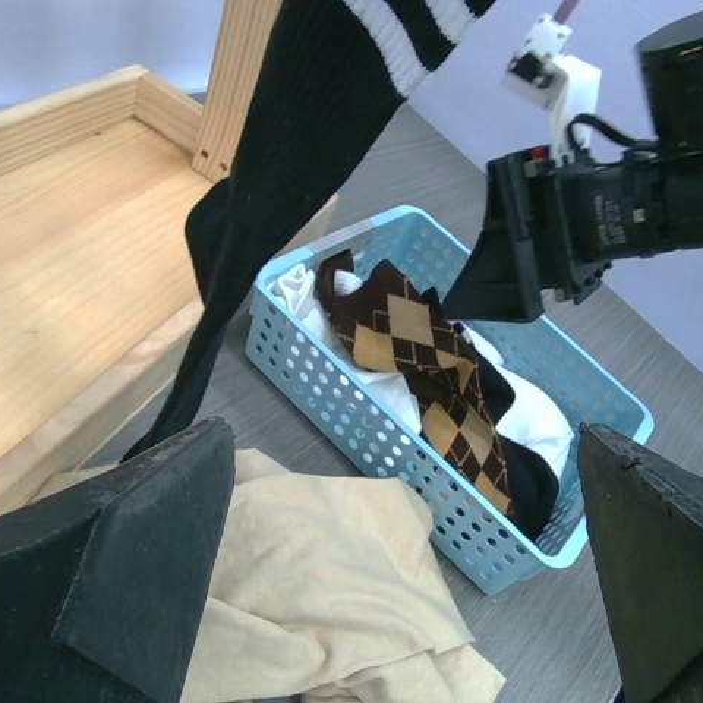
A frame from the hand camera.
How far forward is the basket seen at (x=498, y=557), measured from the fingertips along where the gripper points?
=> Roughly 8.7 centimetres ahead of the tips.
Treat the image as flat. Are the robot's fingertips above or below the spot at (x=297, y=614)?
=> In the image, the robot's fingertips are above the spot at (x=297, y=614).
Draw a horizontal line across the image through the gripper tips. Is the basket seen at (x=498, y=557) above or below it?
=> The basket seen at (x=498, y=557) appears below the gripper tips in the image.
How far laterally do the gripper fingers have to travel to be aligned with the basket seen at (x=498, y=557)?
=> Around 6.0 centimetres to the right.
